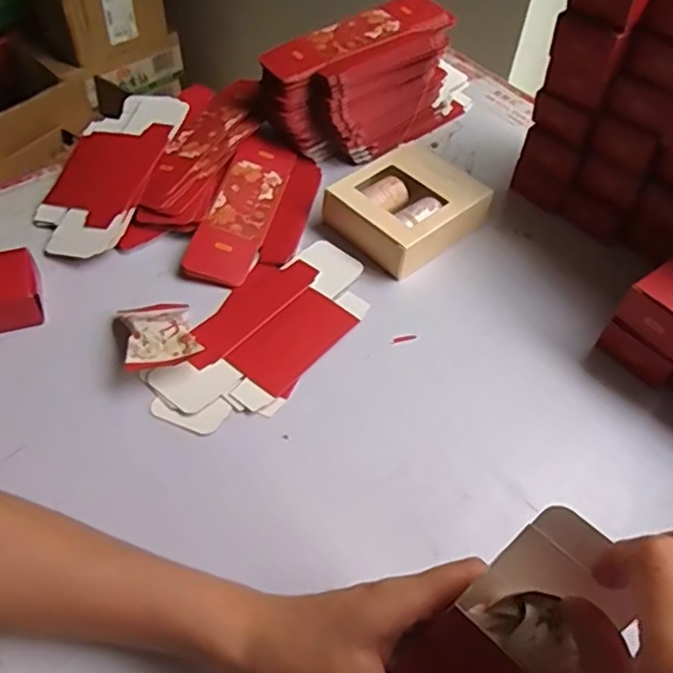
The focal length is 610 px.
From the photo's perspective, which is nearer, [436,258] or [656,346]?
[656,346]

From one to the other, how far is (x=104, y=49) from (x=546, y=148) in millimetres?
1398

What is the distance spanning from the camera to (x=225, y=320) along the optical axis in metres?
0.449

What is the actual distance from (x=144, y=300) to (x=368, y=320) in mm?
167

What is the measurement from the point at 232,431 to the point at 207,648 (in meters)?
0.146

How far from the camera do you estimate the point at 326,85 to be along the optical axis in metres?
0.529

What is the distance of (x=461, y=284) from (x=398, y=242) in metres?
0.064

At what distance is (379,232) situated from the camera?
1.549 feet

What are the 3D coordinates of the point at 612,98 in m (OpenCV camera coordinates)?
(0.206, -0.177, 0.457)

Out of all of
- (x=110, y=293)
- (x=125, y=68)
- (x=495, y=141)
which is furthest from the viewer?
(x=125, y=68)

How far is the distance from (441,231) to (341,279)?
0.087m

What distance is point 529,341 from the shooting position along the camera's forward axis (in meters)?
0.452

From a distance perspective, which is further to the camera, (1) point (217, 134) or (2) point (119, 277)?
(1) point (217, 134)

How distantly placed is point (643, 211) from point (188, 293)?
361 millimetres

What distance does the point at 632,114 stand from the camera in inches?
17.74

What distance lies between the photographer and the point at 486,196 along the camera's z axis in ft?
1.634

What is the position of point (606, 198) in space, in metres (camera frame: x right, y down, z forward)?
(0.219, -0.111, 0.495)

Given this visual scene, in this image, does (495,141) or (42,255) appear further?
(495,141)

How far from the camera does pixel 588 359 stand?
445 mm

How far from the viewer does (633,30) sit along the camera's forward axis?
1.376ft

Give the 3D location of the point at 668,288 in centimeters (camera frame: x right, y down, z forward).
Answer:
(21.7, -3.1, 40.0)

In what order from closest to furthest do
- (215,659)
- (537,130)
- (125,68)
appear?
(215,659)
(537,130)
(125,68)

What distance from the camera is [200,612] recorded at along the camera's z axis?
0.919 ft
